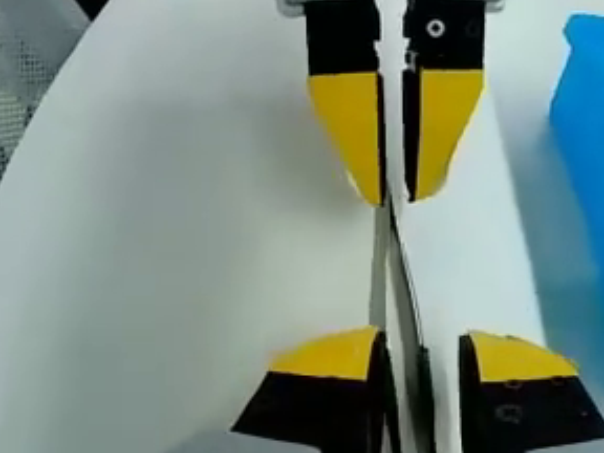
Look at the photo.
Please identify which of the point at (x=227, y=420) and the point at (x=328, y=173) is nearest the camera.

the point at (x=227, y=420)

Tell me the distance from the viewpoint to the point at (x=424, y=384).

134 mm

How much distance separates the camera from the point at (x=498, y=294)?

145 mm

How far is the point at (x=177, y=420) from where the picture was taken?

137 mm

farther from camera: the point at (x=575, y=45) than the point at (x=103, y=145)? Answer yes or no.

no

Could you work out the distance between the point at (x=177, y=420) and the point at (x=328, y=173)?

113 mm

